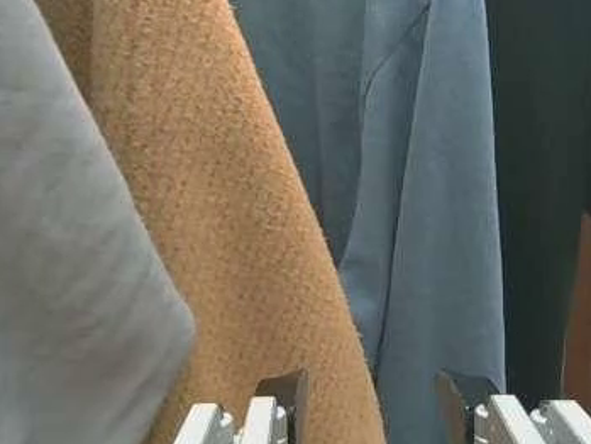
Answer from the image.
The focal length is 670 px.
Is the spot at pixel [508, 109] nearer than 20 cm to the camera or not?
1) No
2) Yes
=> 1)
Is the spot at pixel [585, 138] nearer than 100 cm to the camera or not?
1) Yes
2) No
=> 1)
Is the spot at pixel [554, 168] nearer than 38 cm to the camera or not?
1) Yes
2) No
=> 2)
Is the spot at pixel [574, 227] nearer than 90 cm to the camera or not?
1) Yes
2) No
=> 1)
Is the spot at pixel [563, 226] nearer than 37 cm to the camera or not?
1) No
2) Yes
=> 1)
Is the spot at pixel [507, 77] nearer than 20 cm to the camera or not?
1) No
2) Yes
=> 1)
